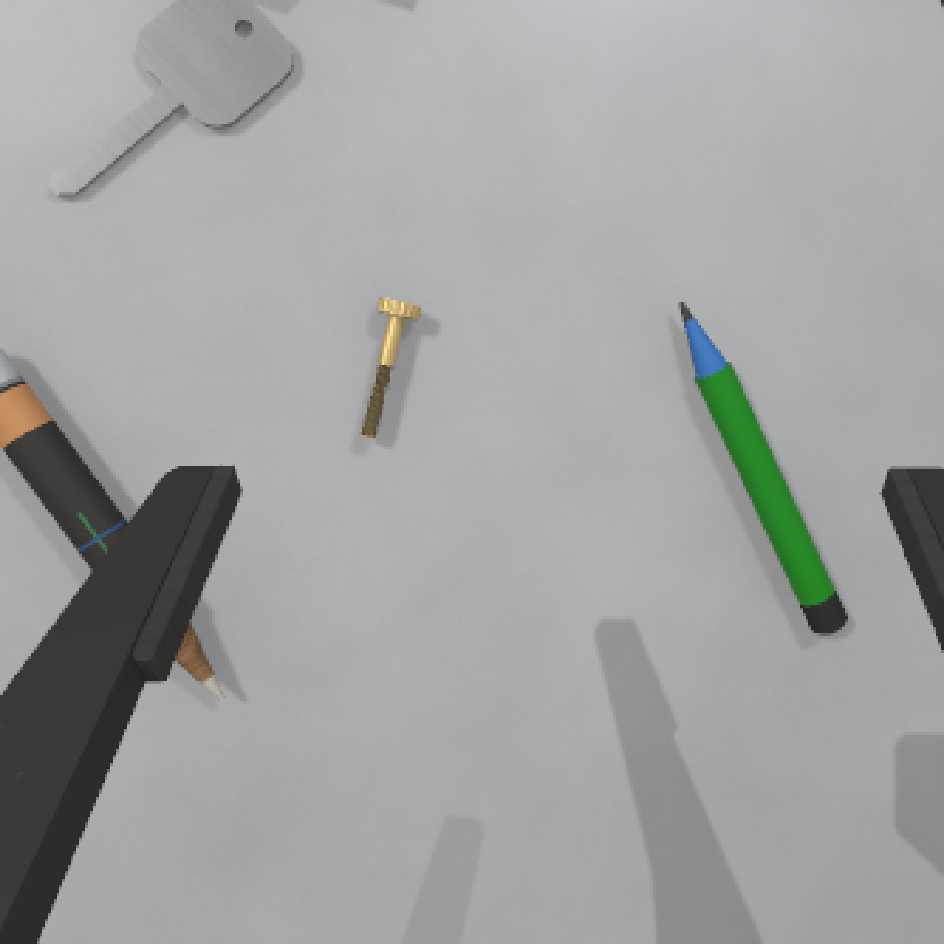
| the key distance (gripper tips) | 142 mm. |
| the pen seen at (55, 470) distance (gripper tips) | 129 mm. |
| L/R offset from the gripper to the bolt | Left: 40 mm. |
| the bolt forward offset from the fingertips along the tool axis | 83 mm. |
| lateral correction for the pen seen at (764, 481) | Right. |
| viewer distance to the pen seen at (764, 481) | 210 mm. |
